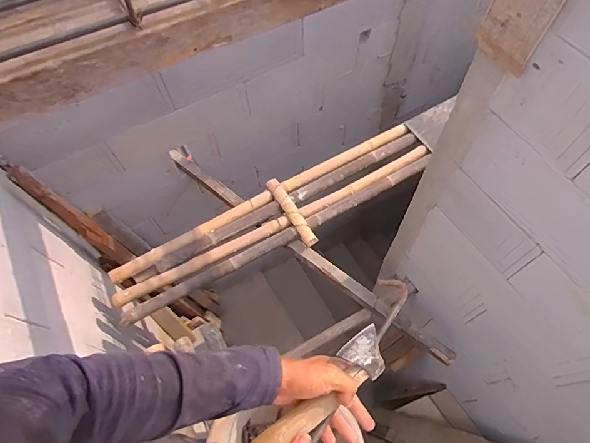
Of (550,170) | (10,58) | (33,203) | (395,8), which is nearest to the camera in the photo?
(10,58)

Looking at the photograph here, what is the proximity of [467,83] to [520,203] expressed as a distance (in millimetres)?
301

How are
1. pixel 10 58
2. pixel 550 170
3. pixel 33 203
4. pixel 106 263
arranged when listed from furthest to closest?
1. pixel 106 263
2. pixel 33 203
3. pixel 550 170
4. pixel 10 58

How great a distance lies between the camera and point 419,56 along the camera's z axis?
221.5cm

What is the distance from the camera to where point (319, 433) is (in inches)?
20.22

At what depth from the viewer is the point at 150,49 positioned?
35.0 centimetres

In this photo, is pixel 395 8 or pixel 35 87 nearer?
pixel 35 87

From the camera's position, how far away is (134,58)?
13.75 inches

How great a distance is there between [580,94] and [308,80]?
146.2cm

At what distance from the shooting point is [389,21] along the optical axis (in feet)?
6.12

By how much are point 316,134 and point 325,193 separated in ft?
2.19

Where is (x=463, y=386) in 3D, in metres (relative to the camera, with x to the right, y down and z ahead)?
(0.734, 0.719, 1.680)

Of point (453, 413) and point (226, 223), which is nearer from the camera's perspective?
point (226, 223)

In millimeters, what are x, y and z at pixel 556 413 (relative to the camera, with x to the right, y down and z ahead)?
(860, 629, 1252)

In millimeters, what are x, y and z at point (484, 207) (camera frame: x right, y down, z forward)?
(491, -37, 996)

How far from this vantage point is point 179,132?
1.80 metres

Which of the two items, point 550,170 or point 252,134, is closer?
point 550,170

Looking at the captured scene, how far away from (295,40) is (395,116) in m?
1.11

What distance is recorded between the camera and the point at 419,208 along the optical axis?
1.27 metres

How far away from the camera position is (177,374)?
0.43 m

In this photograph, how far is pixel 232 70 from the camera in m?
1.64

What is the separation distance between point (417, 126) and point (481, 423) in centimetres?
138.1

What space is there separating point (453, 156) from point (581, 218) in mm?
320
